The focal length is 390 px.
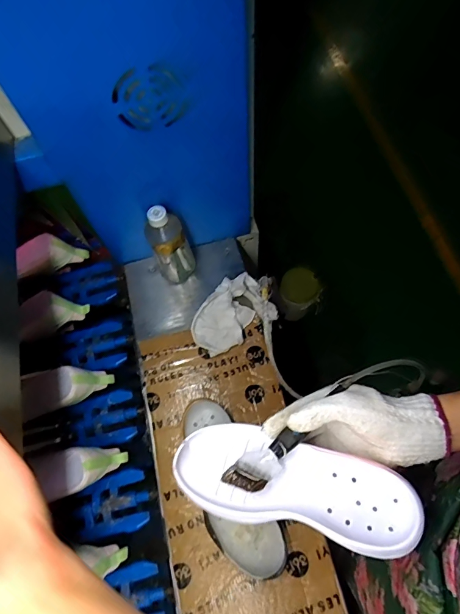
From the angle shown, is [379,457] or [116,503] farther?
[116,503]

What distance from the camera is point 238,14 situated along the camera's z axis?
0.403 metres

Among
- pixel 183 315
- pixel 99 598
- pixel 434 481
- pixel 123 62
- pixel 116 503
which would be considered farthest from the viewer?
pixel 183 315

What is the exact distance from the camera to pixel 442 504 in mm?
374

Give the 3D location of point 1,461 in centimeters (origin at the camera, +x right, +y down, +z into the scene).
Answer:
(-15.5, 10.5, 26.3)

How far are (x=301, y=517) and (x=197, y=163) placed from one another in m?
0.505

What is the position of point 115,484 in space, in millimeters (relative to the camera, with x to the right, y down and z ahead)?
(-194, 300, 653)

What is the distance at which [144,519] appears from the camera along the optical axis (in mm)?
634

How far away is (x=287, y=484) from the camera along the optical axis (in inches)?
14.88

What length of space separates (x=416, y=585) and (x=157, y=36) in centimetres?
62.3

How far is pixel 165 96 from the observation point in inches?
19.36

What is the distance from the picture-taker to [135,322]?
29.00 inches

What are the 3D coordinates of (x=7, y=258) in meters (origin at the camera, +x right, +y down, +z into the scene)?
(-0.262, -0.057, 0.455)

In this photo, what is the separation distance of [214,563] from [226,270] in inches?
19.27

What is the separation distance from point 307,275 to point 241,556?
19.05 inches

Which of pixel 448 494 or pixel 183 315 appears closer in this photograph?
pixel 448 494

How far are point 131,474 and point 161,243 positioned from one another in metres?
0.396

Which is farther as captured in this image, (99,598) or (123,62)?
(123,62)

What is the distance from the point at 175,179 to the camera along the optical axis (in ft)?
2.092

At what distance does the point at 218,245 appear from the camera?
2.544 feet

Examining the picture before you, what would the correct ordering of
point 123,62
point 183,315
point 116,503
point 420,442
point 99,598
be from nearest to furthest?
point 99,598, point 420,442, point 123,62, point 116,503, point 183,315

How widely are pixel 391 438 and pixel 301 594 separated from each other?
345mm

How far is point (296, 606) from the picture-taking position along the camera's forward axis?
1.779ft
